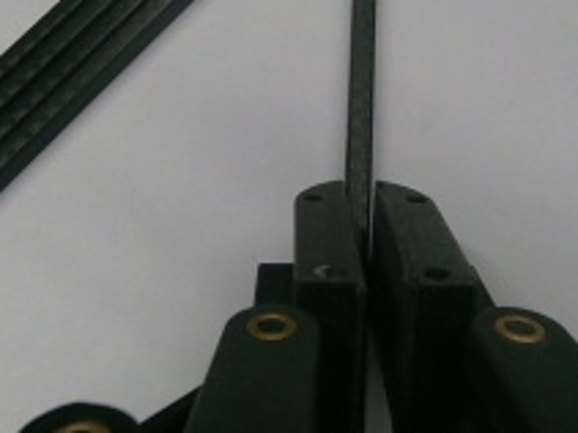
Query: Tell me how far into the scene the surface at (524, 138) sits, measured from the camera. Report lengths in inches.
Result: Roughly 5.0 in
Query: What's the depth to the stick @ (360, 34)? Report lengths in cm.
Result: Roughly 13.7 cm
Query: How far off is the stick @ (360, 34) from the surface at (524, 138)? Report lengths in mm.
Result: Roughly 44 mm
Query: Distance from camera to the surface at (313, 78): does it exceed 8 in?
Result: No
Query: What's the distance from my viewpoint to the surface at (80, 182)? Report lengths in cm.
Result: Roughly 12.8 cm
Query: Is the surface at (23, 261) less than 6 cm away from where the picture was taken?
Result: No
